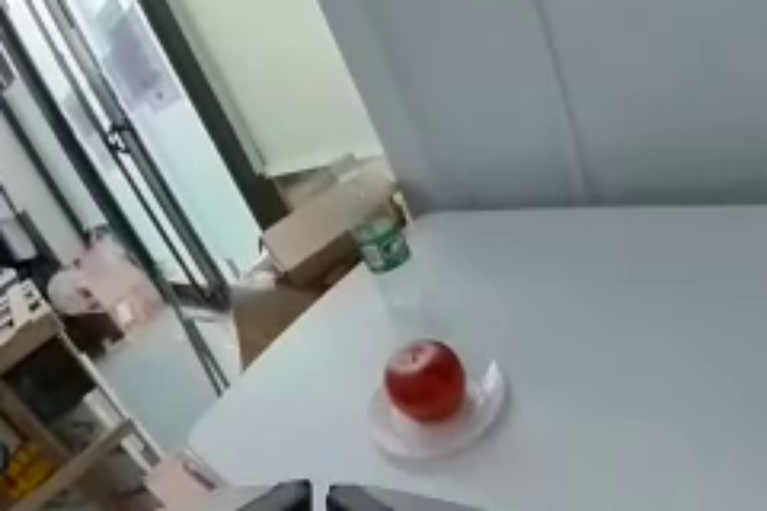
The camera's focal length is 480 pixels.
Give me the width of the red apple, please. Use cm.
7.4 cm
